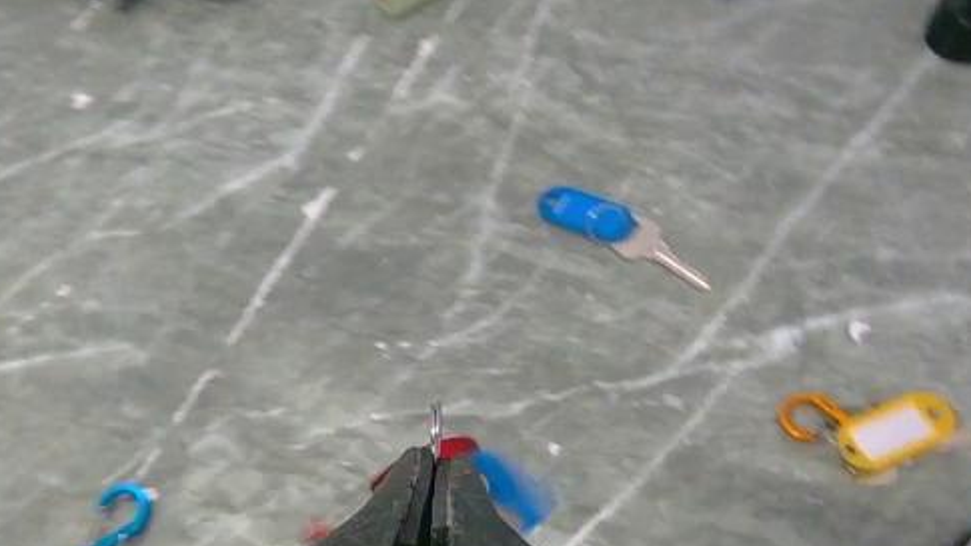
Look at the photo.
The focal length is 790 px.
Query: Should a gripper that must stay clear of the blue carabiner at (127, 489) avoid moving right from the yellow tag at (891, 433), as seen by the camera?
A: no
B: yes
Result: A
Query: If I tell a helper to swap the blue carabiner with the yellow tag at (891, 433), in which direction would they carry the yellow tag at (891, 433) across the image, left or right?
A: left
B: right
Result: A
